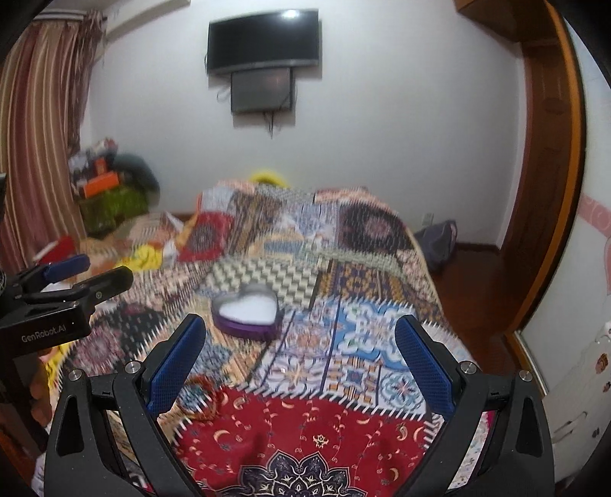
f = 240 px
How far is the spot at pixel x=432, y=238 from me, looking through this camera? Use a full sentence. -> Judging by eye, the spot at pixel x=432, y=238 is 1.40 meters from the camera.
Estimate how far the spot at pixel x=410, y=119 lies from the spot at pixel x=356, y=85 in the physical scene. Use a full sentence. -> The spot at pixel x=356, y=85 and the spot at pixel x=410, y=119 sit about 0.42 meters from each other.
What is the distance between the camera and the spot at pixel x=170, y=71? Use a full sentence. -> In this image, the depth of the spot at pixel x=170, y=71 is roughly 1.16 meters.
